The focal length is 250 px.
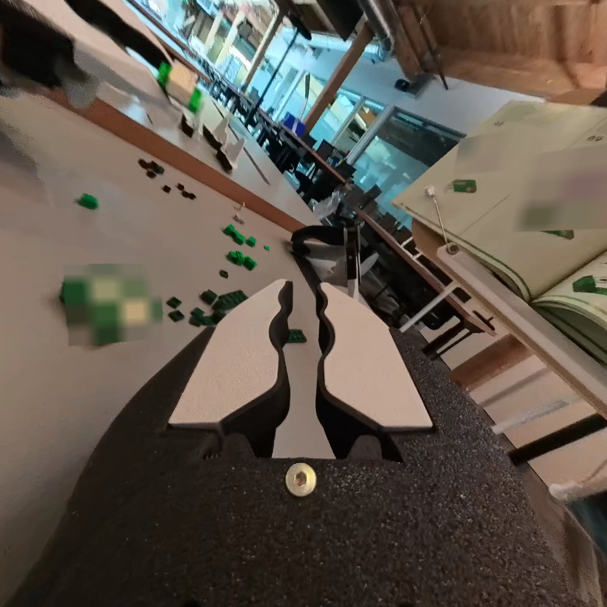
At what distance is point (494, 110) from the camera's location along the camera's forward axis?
3.62 metres

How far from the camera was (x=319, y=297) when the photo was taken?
0.12 metres

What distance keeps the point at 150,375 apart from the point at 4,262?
3.94 inches

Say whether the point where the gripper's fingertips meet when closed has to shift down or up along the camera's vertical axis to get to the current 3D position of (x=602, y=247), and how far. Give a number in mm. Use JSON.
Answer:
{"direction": "up", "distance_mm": 38}

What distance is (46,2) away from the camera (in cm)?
15.1

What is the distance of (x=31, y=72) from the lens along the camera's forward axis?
166 millimetres

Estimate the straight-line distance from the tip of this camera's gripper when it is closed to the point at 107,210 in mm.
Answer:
205

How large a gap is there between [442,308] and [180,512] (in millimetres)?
1739

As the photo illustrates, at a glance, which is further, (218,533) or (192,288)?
(192,288)

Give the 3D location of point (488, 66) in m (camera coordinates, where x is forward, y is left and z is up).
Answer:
(3.751, -2.722, 3.486)

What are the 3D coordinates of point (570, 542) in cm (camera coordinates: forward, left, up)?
(199.1, -208.9, -187.2)

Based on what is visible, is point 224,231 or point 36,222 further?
point 224,231

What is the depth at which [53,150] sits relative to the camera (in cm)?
23.5

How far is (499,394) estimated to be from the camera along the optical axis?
2953mm

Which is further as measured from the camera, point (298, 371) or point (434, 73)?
point (434, 73)

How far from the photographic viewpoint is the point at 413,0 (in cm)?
348.1

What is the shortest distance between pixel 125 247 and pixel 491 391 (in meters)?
3.82

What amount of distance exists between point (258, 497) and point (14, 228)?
22.0cm

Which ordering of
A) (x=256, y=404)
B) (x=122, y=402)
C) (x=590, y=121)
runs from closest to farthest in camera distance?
(x=256, y=404) → (x=122, y=402) → (x=590, y=121)

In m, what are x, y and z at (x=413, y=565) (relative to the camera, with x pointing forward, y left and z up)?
(0.040, -0.017, -0.041)

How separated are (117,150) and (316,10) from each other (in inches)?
278.09

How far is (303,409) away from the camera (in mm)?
208

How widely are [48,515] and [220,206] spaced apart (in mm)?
383

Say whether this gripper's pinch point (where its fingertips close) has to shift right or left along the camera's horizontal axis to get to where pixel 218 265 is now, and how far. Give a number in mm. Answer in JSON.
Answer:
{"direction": "left", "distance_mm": 92}

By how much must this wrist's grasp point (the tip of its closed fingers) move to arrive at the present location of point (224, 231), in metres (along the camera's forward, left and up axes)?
(0.196, 0.105, 0.087)

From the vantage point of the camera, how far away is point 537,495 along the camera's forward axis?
223.4 centimetres

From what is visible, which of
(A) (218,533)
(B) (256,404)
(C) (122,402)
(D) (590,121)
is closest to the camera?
(A) (218,533)
